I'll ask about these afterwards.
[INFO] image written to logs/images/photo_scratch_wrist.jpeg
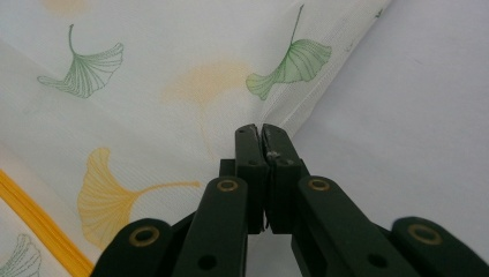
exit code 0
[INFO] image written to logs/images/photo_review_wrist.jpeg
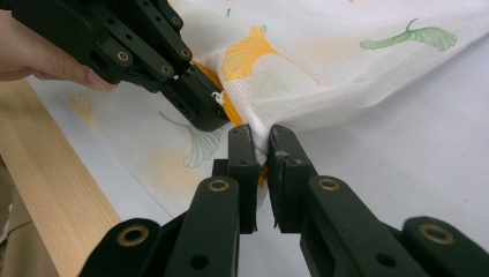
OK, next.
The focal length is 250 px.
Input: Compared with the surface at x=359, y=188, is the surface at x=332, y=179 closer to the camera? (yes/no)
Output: Yes.
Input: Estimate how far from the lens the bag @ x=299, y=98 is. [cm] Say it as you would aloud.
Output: Thirteen centimetres.
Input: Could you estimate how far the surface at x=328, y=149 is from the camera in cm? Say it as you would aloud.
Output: Seventeen centimetres.
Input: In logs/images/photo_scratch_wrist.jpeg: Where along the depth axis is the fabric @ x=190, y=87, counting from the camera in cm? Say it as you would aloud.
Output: Fourteen centimetres.
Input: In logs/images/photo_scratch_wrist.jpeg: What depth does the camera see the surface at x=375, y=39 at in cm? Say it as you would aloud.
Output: Fourteen centimetres.
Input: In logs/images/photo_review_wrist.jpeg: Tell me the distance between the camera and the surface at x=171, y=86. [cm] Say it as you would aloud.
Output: Sixteen centimetres.
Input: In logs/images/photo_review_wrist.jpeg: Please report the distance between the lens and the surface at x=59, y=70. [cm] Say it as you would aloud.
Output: Fifteen centimetres.
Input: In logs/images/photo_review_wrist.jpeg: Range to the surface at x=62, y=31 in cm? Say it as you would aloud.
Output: Thirteen centimetres.
